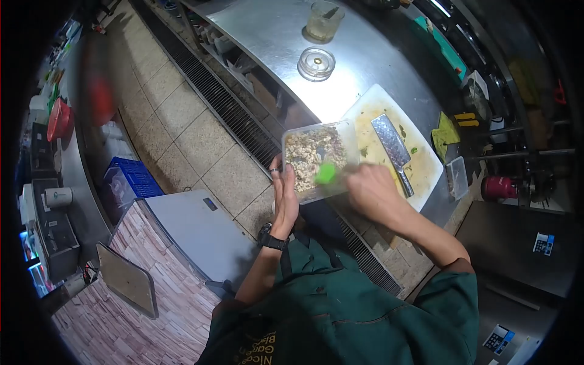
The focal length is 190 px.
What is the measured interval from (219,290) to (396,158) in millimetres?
729

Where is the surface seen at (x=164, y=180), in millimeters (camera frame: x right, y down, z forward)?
(-1074, -18, 1161)

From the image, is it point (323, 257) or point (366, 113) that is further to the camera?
point (366, 113)

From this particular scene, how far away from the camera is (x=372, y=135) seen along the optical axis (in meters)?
0.554

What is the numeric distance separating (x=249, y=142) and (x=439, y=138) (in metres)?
1.211

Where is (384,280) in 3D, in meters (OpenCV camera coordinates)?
(0.758, 0.907, 1.437)

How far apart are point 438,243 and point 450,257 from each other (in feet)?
0.173

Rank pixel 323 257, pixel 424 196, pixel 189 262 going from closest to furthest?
pixel 323 257 < pixel 189 262 < pixel 424 196

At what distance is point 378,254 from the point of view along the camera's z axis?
4.695 ft

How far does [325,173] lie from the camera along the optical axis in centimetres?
43.9

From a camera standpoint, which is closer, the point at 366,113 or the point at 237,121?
the point at 366,113

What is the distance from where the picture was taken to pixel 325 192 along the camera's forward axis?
413mm

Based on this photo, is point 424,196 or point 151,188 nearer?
point 424,196

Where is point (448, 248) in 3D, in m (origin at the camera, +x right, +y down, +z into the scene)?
(0.261, 0.119, 0.242)

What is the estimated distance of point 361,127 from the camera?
0.547m

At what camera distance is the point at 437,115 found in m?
0.614

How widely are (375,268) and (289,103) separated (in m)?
1.462

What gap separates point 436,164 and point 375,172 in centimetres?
52.4

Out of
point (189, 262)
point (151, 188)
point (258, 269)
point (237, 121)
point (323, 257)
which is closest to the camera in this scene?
point (258, 269)

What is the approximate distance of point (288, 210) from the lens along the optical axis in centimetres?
35.2

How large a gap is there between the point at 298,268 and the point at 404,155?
0.489 meters

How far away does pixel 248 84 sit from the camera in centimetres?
103.9

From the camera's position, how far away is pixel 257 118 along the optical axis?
4.199 feet
